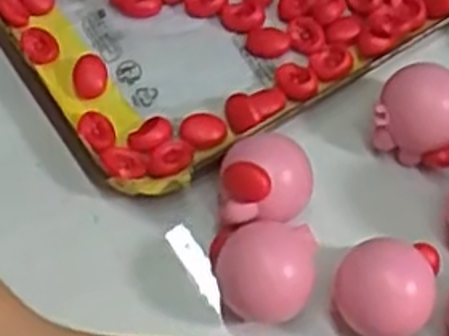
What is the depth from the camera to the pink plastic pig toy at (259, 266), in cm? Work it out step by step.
Opposite edges: (267, 221), (267, 324)
Real size parallel to the image plane ≈ 3.1 cm
Size in pixels = 324 - 221 = 103 px
Focal length ≈ 900 px
Distance = focal length · real size / size in pixels = 900 · 3.1 / 103 = 27.1 cm
